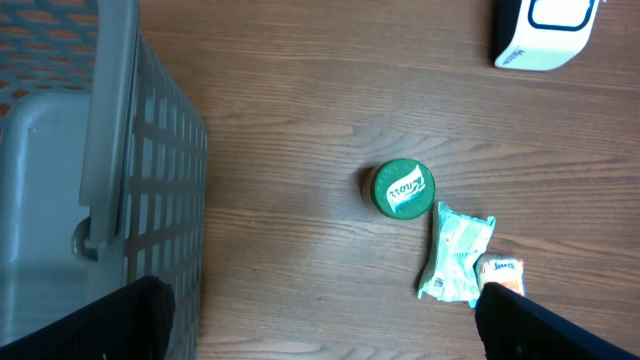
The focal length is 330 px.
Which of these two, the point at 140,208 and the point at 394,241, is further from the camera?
the point at 394,241

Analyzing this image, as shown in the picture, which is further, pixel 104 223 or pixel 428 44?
pixel 428 44

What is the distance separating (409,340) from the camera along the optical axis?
41.9cm

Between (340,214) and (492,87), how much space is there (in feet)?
0.876

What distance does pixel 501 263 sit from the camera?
396 millimetres

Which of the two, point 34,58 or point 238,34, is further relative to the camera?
point 238,34

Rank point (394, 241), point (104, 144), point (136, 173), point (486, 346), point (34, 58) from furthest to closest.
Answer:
point (394, 241) > point (34, 58) > point (136, 173) > point (104, 144) > point (486, 346)

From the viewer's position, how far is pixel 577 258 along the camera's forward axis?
0.430 m

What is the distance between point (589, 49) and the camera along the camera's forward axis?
44.1 centimetres

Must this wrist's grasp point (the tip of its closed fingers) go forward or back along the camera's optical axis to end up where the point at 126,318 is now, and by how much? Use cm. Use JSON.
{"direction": "back", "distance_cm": 1.8}

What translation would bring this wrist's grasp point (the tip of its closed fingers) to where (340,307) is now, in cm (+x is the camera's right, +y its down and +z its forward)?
(2.6, 13.0, 32.3)

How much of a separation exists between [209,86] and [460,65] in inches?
13.21

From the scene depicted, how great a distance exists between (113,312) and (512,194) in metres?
0.468

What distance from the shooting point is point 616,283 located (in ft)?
1.410

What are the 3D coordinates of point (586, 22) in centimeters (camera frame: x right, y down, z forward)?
(30.6, -18.3, 37.1)

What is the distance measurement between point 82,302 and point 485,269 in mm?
491

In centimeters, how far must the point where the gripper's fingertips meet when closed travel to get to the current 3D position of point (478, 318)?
4.8

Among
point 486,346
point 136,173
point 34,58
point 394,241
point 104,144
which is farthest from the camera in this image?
point 394,241

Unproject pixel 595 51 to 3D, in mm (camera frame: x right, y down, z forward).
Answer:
(377, -178, 442)

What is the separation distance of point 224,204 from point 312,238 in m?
0.121

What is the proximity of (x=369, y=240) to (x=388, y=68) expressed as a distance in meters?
0.229

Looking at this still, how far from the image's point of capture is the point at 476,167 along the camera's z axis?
430 millimetres

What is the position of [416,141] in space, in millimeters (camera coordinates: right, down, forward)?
(126, -52, 429)

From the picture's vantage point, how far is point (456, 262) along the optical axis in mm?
396

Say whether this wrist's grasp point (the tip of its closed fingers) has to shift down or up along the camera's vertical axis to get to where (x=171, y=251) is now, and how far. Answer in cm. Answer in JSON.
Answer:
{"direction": "down", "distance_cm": 2.3}

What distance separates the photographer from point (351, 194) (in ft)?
1.390

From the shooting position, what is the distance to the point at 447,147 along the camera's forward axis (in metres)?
0.430
